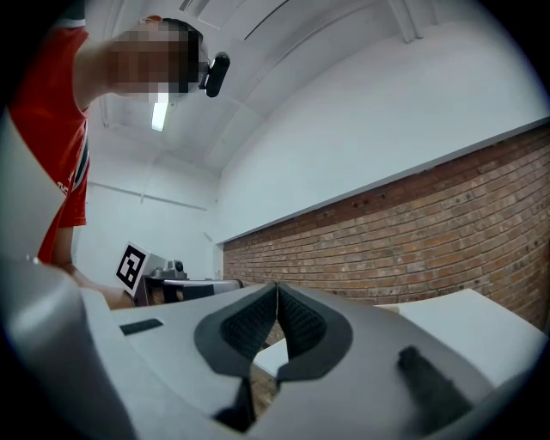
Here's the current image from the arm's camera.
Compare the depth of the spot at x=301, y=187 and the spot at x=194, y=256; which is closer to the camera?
the spot at x=301, y=187
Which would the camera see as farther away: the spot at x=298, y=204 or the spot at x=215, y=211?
the spot at x=215, y=211
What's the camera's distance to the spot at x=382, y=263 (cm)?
65.4 centimeters
